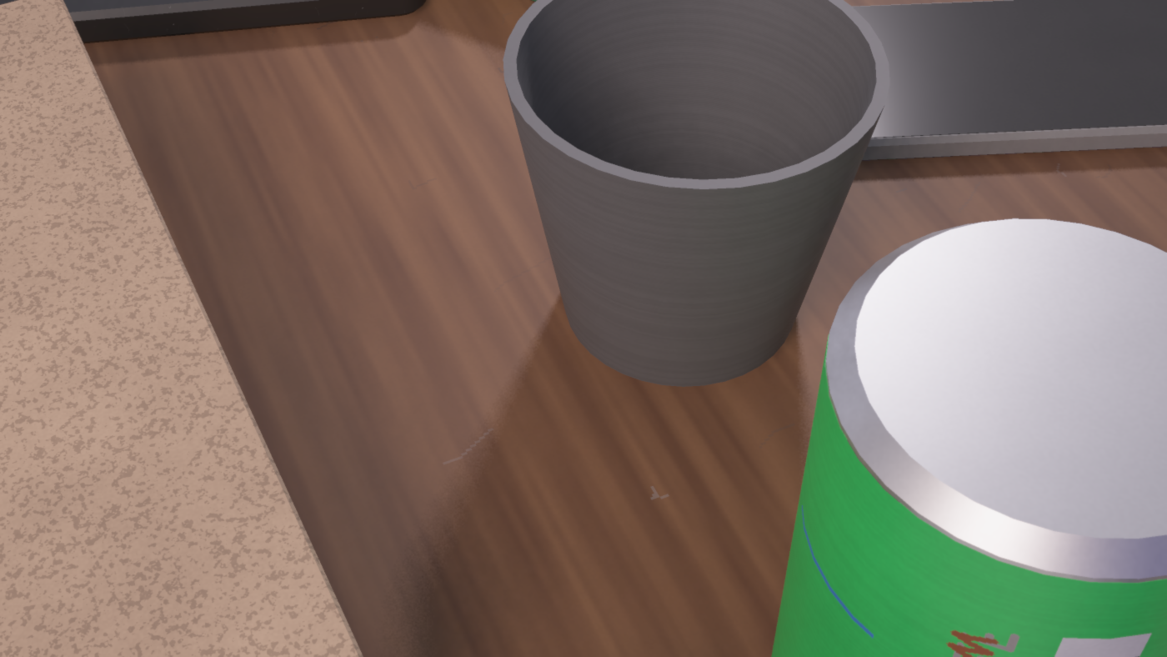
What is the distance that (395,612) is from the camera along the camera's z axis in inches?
12.81

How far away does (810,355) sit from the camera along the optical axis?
1.239 ft

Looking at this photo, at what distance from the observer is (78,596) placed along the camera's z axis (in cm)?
26.6

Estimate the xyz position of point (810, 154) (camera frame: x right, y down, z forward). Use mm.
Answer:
(57, -44, 371)

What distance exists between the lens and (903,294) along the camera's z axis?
23.8cm

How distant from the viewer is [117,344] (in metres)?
0.308

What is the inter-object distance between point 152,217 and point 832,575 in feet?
0.588

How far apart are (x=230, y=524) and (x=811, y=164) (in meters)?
0.139

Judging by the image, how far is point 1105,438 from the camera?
218 millimetres

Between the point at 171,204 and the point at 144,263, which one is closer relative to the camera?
the point at 144,263

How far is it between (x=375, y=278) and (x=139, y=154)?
0.090m

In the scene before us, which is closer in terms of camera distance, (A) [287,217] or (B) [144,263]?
(B) [144,263]

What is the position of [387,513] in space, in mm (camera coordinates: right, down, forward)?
(-46, 43, 344)

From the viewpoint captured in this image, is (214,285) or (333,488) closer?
(333,488)

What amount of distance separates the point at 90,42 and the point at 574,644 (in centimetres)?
26.7

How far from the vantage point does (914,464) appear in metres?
0.215

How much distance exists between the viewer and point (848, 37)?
34.8 cm

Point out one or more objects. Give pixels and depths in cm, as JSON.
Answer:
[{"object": "cup", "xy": [691, 115], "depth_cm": 38.8}]
